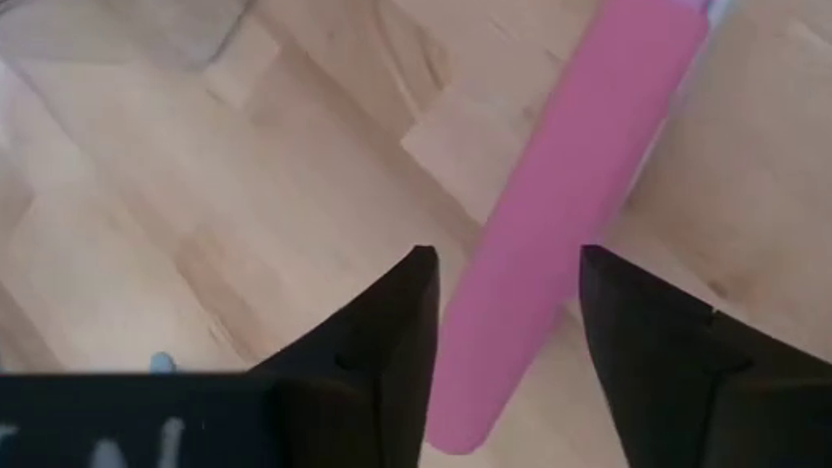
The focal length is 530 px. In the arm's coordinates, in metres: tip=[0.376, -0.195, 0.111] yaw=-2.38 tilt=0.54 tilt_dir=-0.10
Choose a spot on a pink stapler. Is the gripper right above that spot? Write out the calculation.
Pink stapler: pixel (567, 224)
Spot straight below the gripper: (557, 256)
Offset right in the image ≈ 0.003 m
Offset up in the image ≈ 0.009 m
Image right, in the arm's axes = (cos(yaw), sin(yaw)) = (cos(-2.38), sin(-2.38)) = (-0.724, -0.690)
Image up, in the arm's axes = (-sin(yaw), cos(yaw)) = (0.690, -0.724)
Move = offset right * image right + offset up * image up = 0.003 * (-0.724, -0.690) + 0.009 * (0.690, -0.724) = (0.004, -0.009) m
New position = tip + move = (0.376, -0.195) + (0.004, -0.009) = (0.380, -0.204) m
Distance to move = sqrt(0.004^2 + (-0.009)^2) = 0.010 m
Lined up (within 0.02 m)? 0.010 < 0.02, so yes
